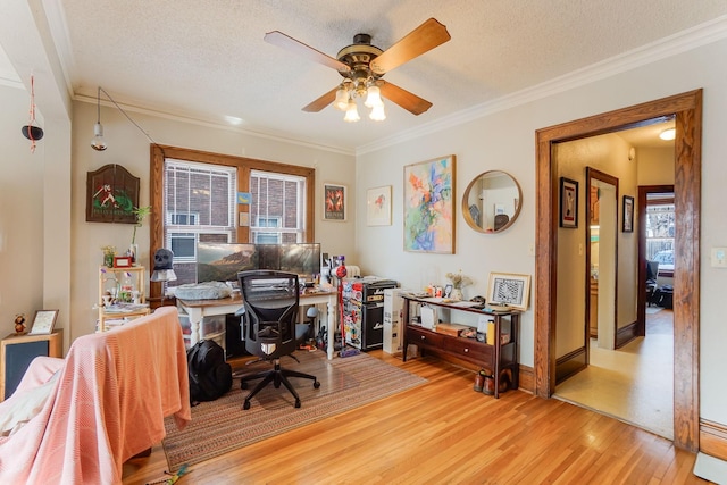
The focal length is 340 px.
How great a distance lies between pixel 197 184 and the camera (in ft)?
12.3

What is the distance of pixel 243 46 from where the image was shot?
2273 mm

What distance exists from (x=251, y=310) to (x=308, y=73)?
192 cm

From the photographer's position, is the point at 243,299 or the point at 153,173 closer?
the point at 243,299

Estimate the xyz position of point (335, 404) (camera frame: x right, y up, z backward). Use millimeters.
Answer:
(-219, -1277, -2641)

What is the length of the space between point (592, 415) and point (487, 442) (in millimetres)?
990

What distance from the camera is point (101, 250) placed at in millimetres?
3139

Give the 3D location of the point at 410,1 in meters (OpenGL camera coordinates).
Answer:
(0.26, 1.31, -1.83)

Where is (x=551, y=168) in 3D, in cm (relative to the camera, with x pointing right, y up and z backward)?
(158, 62, -283)

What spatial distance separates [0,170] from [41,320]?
127 centimetres

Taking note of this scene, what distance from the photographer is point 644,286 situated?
4.57m

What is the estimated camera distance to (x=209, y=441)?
2146 millimetres

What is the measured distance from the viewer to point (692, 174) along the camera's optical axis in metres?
2.12

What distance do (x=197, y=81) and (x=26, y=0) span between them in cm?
130

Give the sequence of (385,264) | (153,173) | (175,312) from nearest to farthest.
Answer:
(175,312) → (153,173) → (385,264)

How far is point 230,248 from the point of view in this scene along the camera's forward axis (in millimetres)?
3473

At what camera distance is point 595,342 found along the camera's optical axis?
14.3 ft

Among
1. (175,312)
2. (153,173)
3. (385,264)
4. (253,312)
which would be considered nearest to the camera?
(175,312)

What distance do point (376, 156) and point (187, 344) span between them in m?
3.19

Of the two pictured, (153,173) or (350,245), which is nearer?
(153,173)

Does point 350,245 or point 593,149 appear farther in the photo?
point 350,245

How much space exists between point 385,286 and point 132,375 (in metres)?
2.88

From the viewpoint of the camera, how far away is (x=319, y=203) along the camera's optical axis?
15.1 feet
